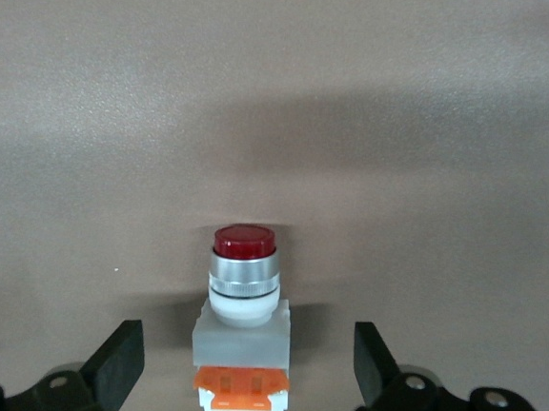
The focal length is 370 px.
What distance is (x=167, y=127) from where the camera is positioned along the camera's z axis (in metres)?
0.15

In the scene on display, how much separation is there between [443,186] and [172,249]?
11.8 cm

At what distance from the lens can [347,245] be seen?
0.16 meters

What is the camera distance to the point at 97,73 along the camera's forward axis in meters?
0.14

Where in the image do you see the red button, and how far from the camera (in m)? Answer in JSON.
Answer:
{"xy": [242, 328], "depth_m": 0.140}

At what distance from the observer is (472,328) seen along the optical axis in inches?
6.72

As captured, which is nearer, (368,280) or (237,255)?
(237,255)

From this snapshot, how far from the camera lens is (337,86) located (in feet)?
0.48

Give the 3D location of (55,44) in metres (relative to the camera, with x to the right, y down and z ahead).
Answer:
(-0.084, -0.062, 0.140)

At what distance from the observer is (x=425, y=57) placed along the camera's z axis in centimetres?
14.3

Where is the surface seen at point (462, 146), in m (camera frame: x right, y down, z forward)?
(0.077, -0.025, 0.152)

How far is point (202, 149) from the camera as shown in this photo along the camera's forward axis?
15.0cm

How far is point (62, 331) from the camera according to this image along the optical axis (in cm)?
16.7

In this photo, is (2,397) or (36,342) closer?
(2,397)

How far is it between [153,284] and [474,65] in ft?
0.53

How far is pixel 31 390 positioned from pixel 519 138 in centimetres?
19.3

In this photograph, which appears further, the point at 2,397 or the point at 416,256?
the point at 416,256

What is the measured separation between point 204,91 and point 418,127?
8.7 cm
